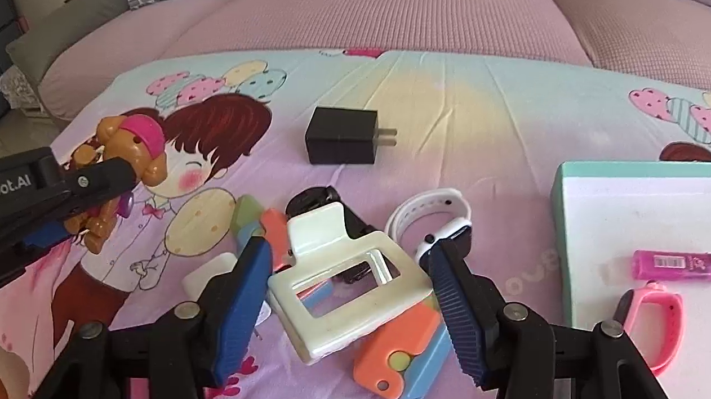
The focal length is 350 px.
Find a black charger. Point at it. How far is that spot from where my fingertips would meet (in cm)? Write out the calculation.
Where the fingertips would meet: at (350, 249), depth ≈ 12.9 cm
Black charger: at (341, 135), depth ≈ 25.5 cm
Ahead = object depth - fingertip depth = 25.5 - 12.9 = 12.6 cm
Right of the fingertips ≈ -0.6 cm
Down from the fingertips ≈ -5.0 cm
Distance = √(ahead² + right² + down²) = √(12.6² + (-0.6)² + (-5.0)²) = 13.6 cm
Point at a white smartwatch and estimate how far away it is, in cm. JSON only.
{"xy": [429, 207], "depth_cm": 21.9}
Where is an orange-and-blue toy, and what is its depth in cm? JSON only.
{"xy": [397, 358], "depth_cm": 14.7}
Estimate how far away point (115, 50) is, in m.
0.730
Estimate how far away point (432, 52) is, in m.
0.390
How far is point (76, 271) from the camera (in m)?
0.223
